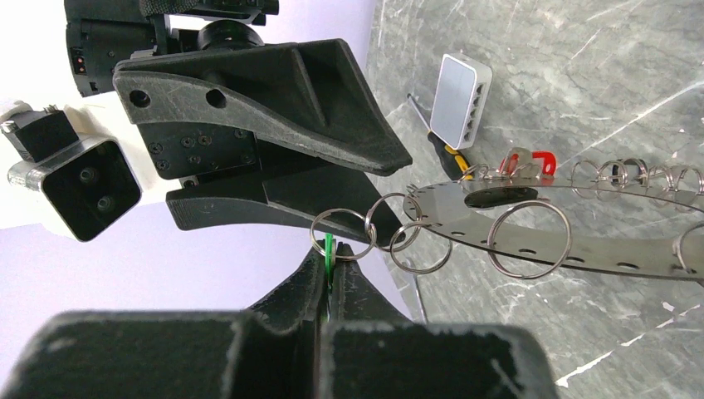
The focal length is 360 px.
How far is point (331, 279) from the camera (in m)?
0.101
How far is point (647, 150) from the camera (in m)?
0.270
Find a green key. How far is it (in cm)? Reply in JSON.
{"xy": [329, 247], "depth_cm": 12.6}
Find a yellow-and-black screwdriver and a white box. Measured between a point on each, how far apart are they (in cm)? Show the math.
Yellow-and-black screwdriver: pixel (449, 158), depth ~ 47.1 cm
White box: pixel (462, 100), depth ~ 42.7 cm
Offset across the image ~ 6.4 cm
Depth offset = 47.1 - 42.7 = 4.4 cm
Distance = sqrt(offset across the image**2 + depth offset**2) = sqrt(6.4**2 + 4.4**2) = 7.8 cm
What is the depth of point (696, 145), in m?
0.243
